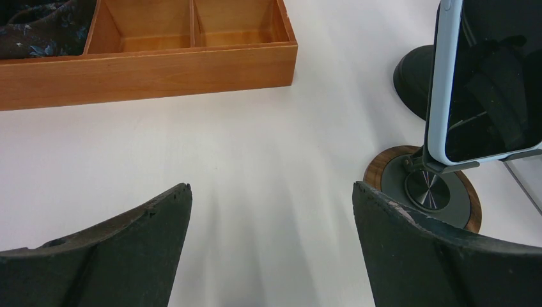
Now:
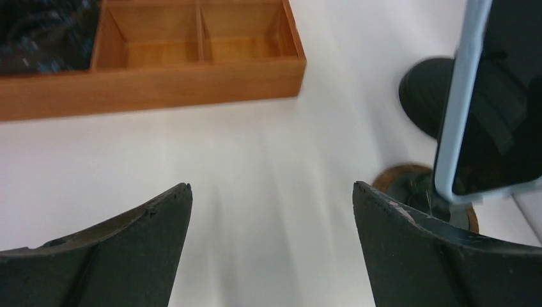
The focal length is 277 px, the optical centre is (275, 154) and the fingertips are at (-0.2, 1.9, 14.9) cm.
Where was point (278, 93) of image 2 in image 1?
[272, 80]
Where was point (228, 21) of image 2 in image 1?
[222, 14]
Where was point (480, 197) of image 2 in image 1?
[476, 161]
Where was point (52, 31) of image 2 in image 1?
[46, 16]
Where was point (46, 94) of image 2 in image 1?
[39, 80]
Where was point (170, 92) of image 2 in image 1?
[165, 78]
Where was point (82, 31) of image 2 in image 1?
[77, 17]
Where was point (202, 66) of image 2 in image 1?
[195, 50]
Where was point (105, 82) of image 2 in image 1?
[99, 65]
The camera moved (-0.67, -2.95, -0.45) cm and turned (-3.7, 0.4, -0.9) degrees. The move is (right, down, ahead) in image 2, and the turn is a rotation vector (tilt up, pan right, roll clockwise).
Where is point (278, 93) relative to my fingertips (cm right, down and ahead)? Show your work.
Match in image 1: (272, 80)
Lens distortion: small
With the camera's turn undone = (272, 80) rotated by (3.7, -0.4, 0.9) degrees = (271, 60)
Parallax in y = 60 - 93 = -33 px
Pixels from centre = 60 - 154 = -94 px
Depth = (focal length * move down - pixels from centre * move ahead) / parallax = (277 * (-2.95) - (-94) * (-0.45)) / (-33) = (-817.15 - 42.3) / (-33) = -859.45 / (-33) = 26.0 cm
Right of the camera = (x - centre x) * depth / focal length = (278 - 275) * 26.0 / 277 = 0.3 cm
Down from the camera = (y - centre y) * depth / focal length = (93 - 154) * 26.0 / 277 = -5.7 cm
Offset = (right, down, depth) - fingertips = (0.3, -5.7, 26.0) - (-0.2, 1.9, 14.9) = (0.5, -7.6, 11.1) cm
Between the fingers? no
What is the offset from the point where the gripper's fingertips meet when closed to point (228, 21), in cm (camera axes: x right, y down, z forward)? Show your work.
Match in image 1: (222, 14)
Lens distortion: small
With the camera's turn undone = (222, 14) rotated by (3.7, -0.4, 0.9) degrees = (220, -10)
Parallax in y = -10 - 21 = -31 px
Pixels from centre = -10 - 154 = -164 px
Depth = (focal length * move down - pixels from centre * move ahead) / parallax = (277 * (-2.95) - (-164) * (-0.45)) / (-31) = (-817.15 - 73.8) / (-31) = -890.95 / (-31) = 28.7 cm
Right of the camera = (x - centre x) * depth / focal length = (228 - 275) * 28.7 / 277 = -4.9 cm
Down from the camera = (y - centre y) * depth / focal length = (21 - 154) * 28.7 / 277 = -13.8 cm
Offset = (right, down, depth) - fingertips = (-4.9, -13.8, 28.7) - (-0.2, 1.9, 14.9) = (-4.7, -15.7, 13.8) cm
Between the fingers? no
